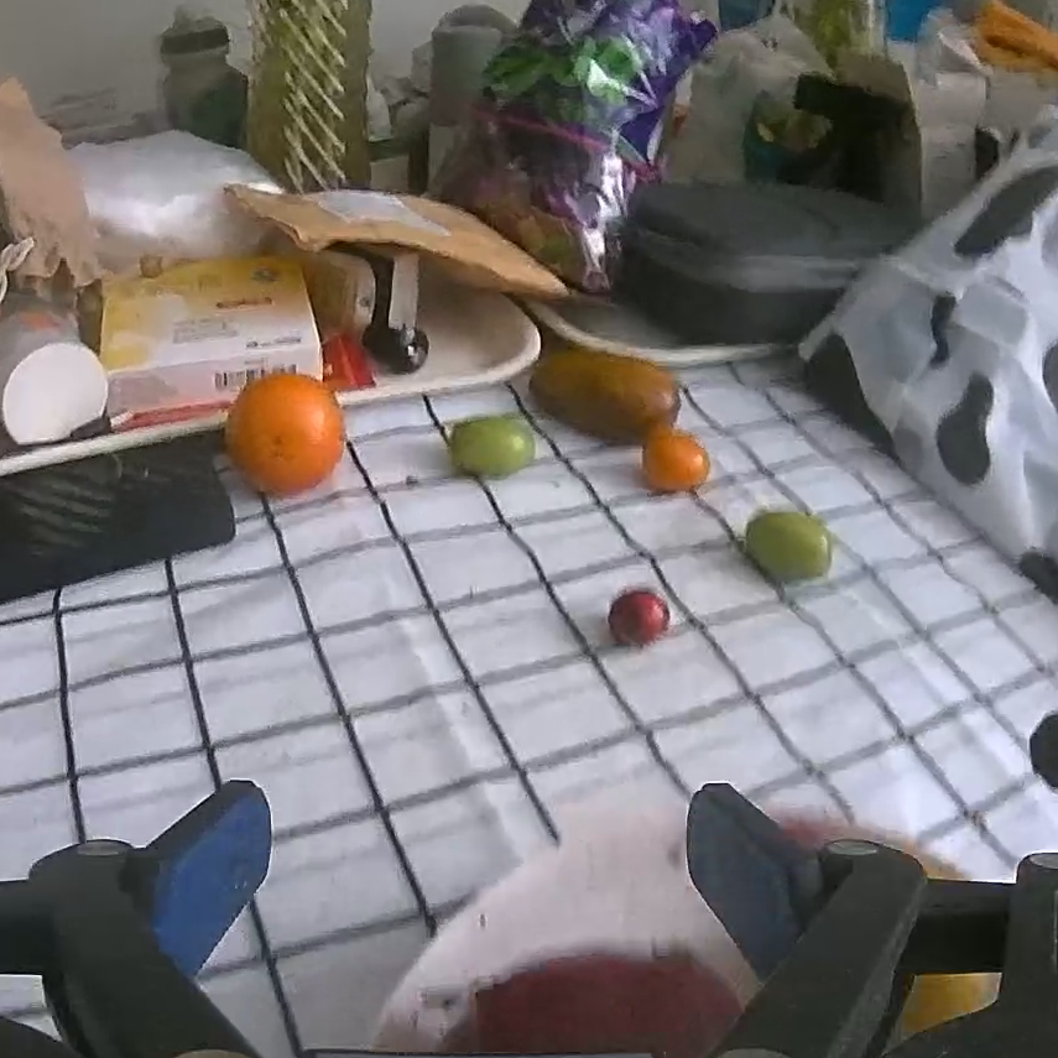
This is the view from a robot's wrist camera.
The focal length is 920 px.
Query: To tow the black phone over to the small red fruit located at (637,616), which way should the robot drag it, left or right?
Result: Right
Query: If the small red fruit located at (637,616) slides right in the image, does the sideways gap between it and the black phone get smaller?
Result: No
